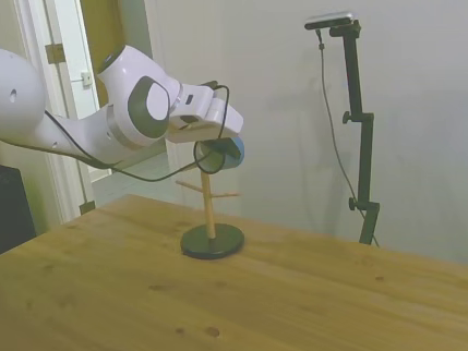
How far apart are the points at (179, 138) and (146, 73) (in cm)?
21.1
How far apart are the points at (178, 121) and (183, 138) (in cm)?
11.8
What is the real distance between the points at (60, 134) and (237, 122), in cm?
30.7
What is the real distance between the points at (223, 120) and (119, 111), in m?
0.190
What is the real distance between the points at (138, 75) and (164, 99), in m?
0.059
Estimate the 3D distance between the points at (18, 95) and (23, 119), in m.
0.033
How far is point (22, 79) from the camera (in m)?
0.521
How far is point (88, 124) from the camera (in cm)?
72.5
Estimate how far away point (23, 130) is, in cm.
54.9
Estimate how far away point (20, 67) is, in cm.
52.6
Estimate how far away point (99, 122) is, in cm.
70.3
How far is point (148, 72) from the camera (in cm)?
72.4
